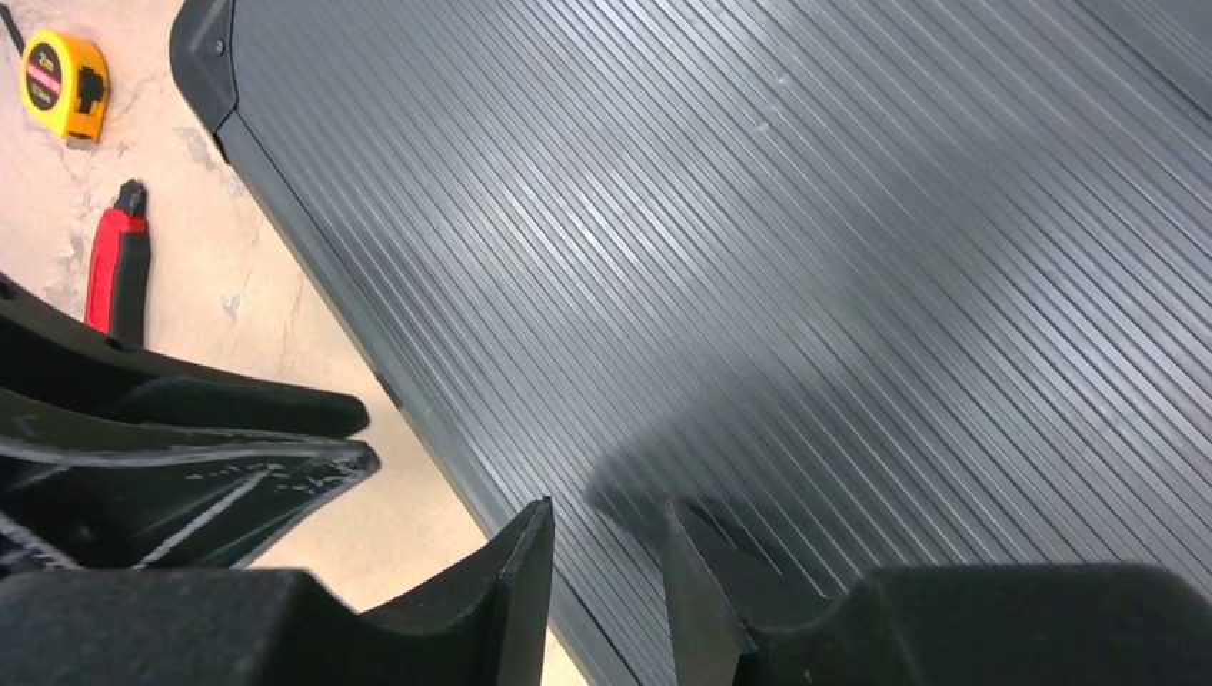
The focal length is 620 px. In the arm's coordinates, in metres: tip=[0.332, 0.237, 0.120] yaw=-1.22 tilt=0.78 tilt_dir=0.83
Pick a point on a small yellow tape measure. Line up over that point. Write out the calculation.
Small yellow tape measure: at (65, 75)
Spot straight below the gripper: (628, 489)
Gap right in the picture ~ -0.393 m
Gap up in the picture ~ 0.190 m
Picture right, in the arm's axes = (cos(yaw), sin(yaw)) = (cos(-1.22), sin(-1.22)) = (0.344, -0.939)
Picture up, in the arm's axes = (-sin(yaw), cos(yaw)) = (0.939, 0.344)
Move = gap right * picture right + gap up * picture up = -0.393 * (0.344, -0.939) + 0.190 * (0.939, 0.344) = (0.043, 0.434) m
New position = tip + move = (0.332, 0.237) + (0.043, 0.434) = (0.375, 0.671) m
Distance to move = sqrt(0.043**2 + 0.434**2) = 0.436 m
Lined up to begin with (within 0.02 m)? 0.436 >= 0.02, so no
